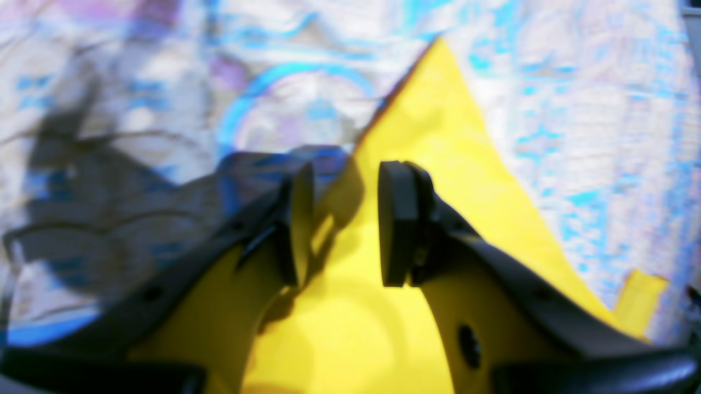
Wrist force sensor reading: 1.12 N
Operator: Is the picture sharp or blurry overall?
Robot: It is rather blurry, with soft edges and little fine detail.
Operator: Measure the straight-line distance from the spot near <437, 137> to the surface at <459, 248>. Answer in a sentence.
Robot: The spot near <437, 137> and the surface at <459, 248> are 10.3 cm apart.
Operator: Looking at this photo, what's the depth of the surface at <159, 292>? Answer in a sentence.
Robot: The surface at <159, 292> lies at roughly 6.2 cm from the camera.
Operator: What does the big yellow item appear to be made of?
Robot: It appears to be made of fabric.
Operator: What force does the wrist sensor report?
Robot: 1.12 N
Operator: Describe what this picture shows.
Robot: A black two-fingered gripper is over a bright yellow piece of cloth lying on a pale surface with a blue and purple pattern.
